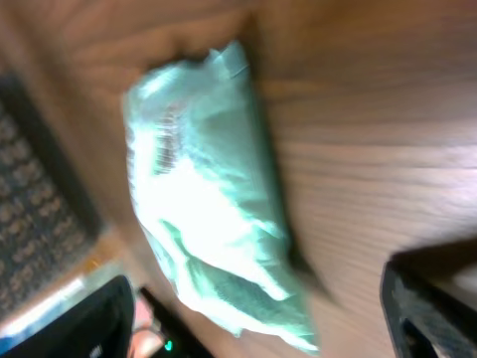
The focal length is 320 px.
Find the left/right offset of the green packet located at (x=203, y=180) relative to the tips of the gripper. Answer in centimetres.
Left 1.5 cm
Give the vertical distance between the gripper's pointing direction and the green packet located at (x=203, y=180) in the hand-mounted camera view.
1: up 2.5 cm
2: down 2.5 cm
1: up 2.5 cm
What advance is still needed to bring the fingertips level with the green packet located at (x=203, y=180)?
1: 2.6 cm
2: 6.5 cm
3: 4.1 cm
1: 2.6 cm
